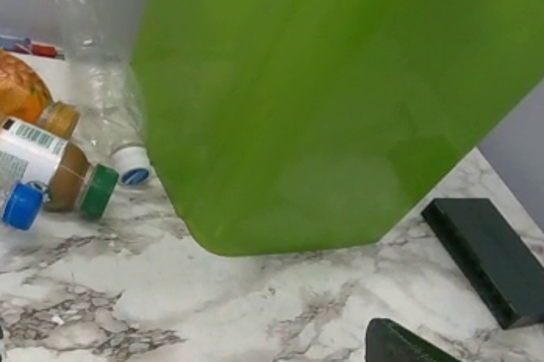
Question: Suppose a robot drags the white cap located at column 130, row 161 a little to the left. Relative to the image, is that away from the centre or toward the centre?
Answer: away from the centre

Question: Which image direction, left or right, takes a centred tool toward the white cap located at column 130, row 161?
Answer: left

